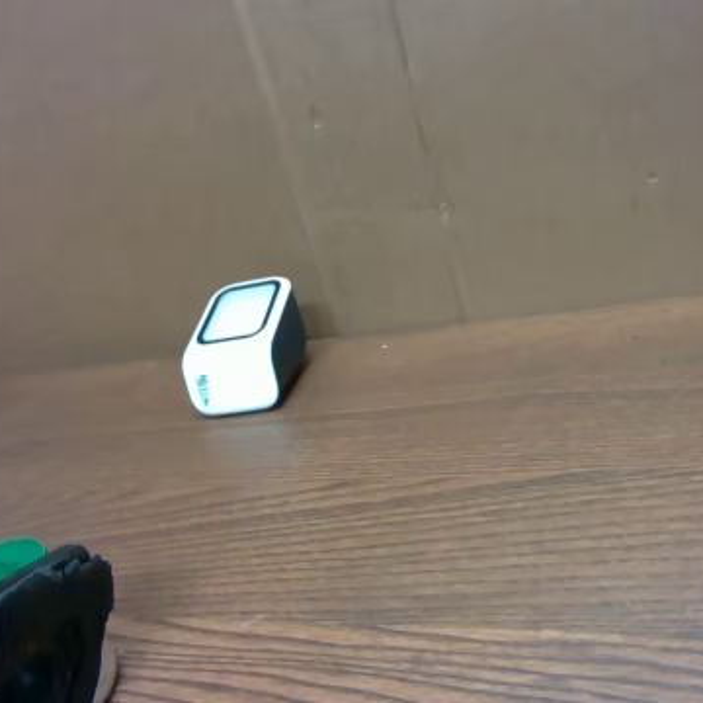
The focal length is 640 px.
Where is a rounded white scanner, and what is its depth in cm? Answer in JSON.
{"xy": [247, 348], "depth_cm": 56.5}
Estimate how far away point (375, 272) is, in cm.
66.6
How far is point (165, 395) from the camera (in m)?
0.669
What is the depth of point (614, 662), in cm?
28.0
